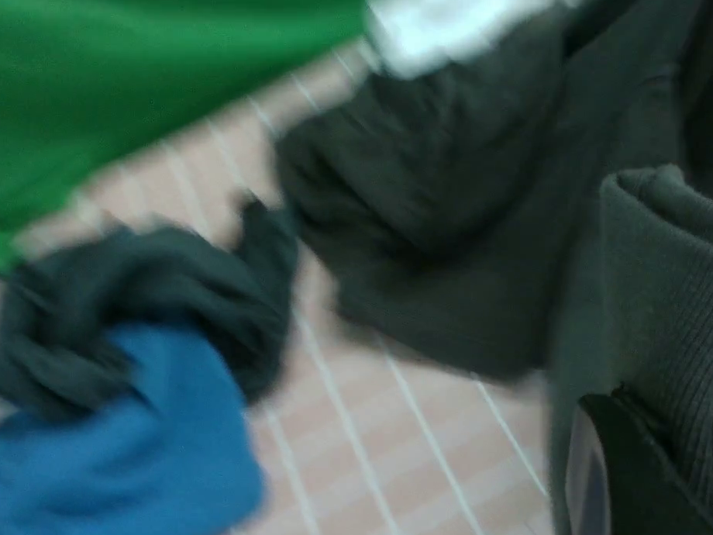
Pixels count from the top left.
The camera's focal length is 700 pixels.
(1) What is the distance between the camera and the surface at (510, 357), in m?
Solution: The surface at (510, 357) sits about 0.486 m away.
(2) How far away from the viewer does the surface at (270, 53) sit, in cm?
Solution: Looks like 68.9 cm.
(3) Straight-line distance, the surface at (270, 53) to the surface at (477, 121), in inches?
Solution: Straight line: 9.5 in.
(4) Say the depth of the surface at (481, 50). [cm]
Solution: It's roughly 60.1 cm from the lens.
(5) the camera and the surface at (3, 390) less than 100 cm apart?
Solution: Yes.
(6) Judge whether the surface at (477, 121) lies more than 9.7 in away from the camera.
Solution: Yes.
